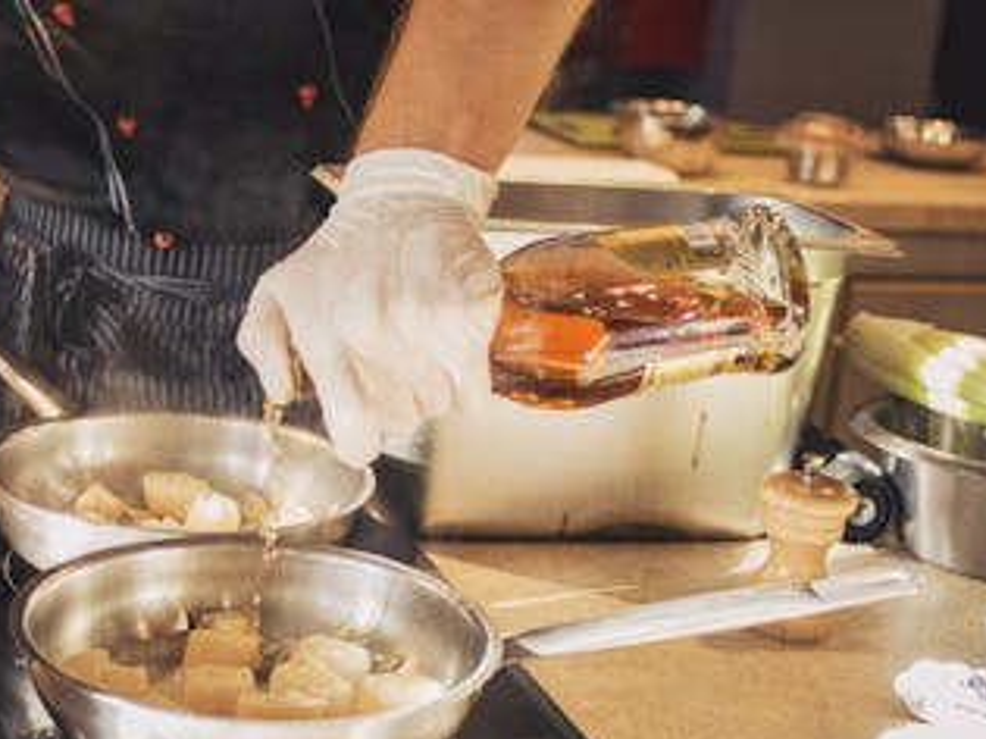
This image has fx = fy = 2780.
**Set the gripper width for the glass bottle seen at (649, 308): how wide is it?**
8 cm

**The white latex glove seen at (383, 302): how wide?**
11 cm

**How far is the white latex glove seen at (383, 302) located from the glass bottle seen at (649, 308)?**
14 cm

